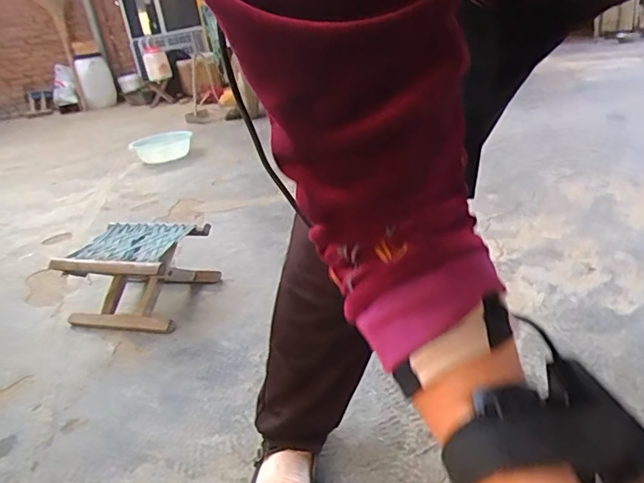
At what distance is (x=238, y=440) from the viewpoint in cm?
78.1

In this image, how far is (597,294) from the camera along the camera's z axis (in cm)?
97.5

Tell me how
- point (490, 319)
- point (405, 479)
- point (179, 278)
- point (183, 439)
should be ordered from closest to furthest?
point (490, 319)
point (405, 479)
point (183, 439)
point (179, 278)

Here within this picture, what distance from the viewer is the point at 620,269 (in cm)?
105.2

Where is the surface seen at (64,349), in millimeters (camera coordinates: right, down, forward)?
(-596, 251, 1141)

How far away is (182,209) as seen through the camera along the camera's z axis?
1.993 m

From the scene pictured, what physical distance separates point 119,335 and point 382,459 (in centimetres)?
69.1

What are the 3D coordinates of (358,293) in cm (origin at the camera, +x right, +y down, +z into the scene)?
(1.9, 2.8, 26.3)

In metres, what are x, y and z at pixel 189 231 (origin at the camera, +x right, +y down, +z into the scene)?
(-0.329, -0.025, 1.224)

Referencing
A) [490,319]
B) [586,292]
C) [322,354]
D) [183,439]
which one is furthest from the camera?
[586,292]

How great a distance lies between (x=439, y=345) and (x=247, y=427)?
0.647m

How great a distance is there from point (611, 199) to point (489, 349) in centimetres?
141.2

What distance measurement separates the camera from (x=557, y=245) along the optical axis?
124.5 centimetres

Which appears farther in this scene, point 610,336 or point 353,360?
point 610,336

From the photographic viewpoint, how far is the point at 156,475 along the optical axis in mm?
742

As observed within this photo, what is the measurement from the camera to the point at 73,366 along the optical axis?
105.6cm

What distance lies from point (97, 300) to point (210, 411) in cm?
64.5

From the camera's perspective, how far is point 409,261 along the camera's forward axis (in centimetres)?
25.2

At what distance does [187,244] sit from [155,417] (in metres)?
0.702

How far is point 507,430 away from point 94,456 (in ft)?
2.549

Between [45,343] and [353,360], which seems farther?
[45,343]

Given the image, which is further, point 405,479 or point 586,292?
point 586,292

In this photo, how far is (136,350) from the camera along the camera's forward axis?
1.060 m
